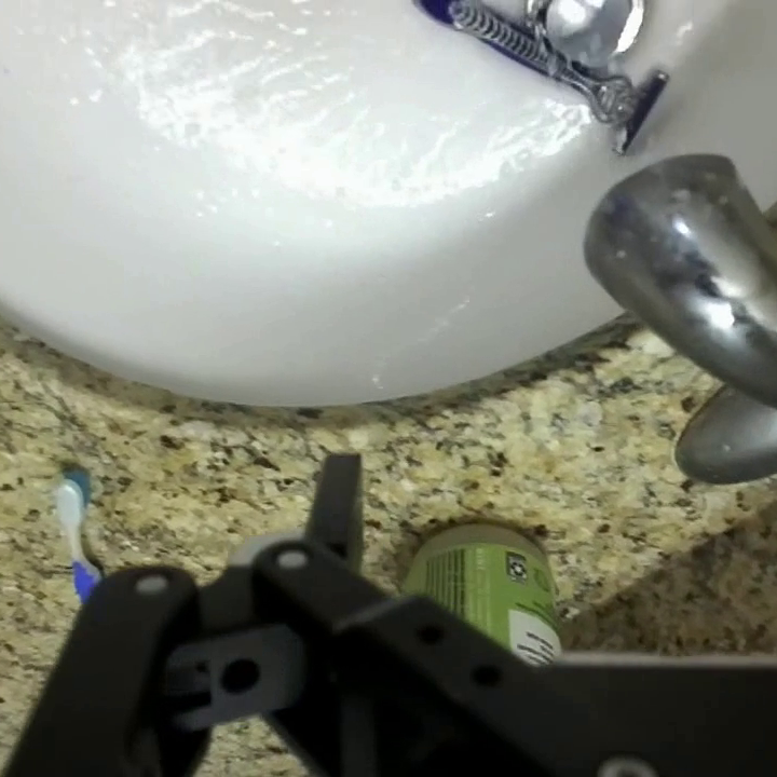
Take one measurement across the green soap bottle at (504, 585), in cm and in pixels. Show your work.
Physical span ~ 6.7 cm
Endpoints: (423, 541), (560, 615)
Span in pixels = sqrt((560 - 423)**2 + (615 - 541)**2) = 156 px
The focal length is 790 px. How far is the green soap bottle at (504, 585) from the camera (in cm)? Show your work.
Distance = focal length * physical span / span in pixels = 790 * 6.7 / 156 = 33.9 cm
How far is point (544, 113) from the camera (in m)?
0.37
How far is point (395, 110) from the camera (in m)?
0.37
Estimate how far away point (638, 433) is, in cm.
31.7
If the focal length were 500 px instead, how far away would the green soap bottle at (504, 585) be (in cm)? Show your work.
Distance = focal length * physical span / span in pixels = 500 * 6.7 / 156 = 21.5 cm
